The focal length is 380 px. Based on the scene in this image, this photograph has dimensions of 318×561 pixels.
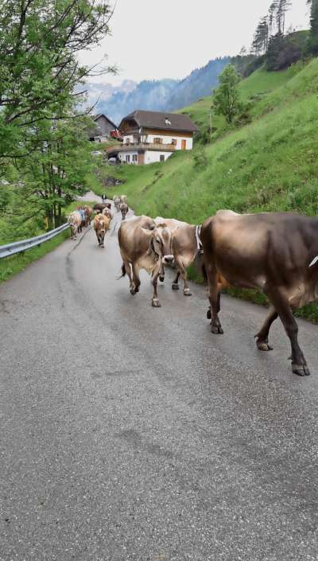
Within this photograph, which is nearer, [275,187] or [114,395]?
[114,395]

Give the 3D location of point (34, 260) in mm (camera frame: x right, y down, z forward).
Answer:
(-5033, -804, 15266)

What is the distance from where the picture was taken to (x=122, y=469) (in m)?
3.09

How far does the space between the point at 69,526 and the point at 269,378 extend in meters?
3.09

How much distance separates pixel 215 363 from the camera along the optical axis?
5.32m

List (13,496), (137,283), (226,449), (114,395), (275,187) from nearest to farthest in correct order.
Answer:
(13,496) < (226,449) < (114,395) < (137,283) < (275,187)

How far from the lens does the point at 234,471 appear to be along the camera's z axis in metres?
3.08

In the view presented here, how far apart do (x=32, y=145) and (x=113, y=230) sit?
651 inches

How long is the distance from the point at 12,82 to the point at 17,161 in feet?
16.8

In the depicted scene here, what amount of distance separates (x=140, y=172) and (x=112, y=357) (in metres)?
66.0

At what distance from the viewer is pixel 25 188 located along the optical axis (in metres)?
22.0

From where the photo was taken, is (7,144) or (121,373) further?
(7,144)

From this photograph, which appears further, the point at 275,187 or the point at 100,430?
the point at 275,187

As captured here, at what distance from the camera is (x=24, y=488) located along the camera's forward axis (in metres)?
2.85

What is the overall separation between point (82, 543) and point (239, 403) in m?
2.30

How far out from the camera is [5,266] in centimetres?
1282

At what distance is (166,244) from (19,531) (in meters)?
6.55

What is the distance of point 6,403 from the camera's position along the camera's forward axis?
4074mm

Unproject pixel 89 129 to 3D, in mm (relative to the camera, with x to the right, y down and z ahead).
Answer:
(-4130, -8968, 22406)

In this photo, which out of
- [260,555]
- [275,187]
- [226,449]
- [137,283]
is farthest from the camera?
[275,187]

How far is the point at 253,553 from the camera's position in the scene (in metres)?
2.34

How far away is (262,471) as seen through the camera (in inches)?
122

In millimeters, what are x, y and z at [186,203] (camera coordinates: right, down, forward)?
(1361, -3828, 18734)
